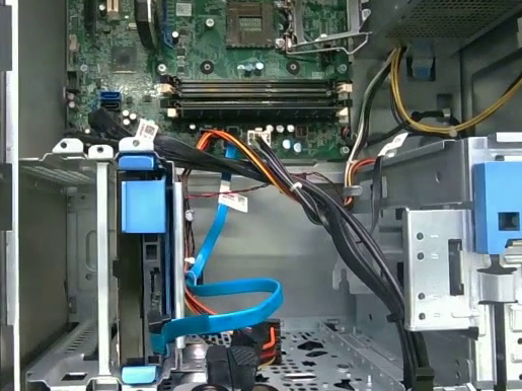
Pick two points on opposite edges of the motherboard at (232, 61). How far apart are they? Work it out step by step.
Actual size ≈ 24.3 cm
Opposite edges: (68, 61), (350, 61)
Size in the image = 350 - 68 = 282 px
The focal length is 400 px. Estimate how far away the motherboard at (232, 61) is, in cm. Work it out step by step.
Distance = focal length · actual size / size in the image = 400 · 24.3 / 282 = 34.5 cm
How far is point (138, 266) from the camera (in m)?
0.20
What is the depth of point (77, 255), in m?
0.35
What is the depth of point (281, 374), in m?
0.26
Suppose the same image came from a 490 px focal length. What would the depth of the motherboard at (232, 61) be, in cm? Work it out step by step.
Distance = focal length · actual size / size in the image = 490 · 24.3 / 282 = 42.2 cm
